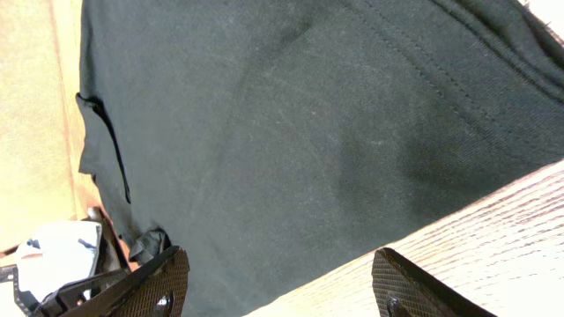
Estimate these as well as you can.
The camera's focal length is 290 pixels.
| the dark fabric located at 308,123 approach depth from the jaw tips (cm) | 8.2 |
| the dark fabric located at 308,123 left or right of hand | right |
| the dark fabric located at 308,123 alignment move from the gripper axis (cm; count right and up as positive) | (1.6, 2.2) |
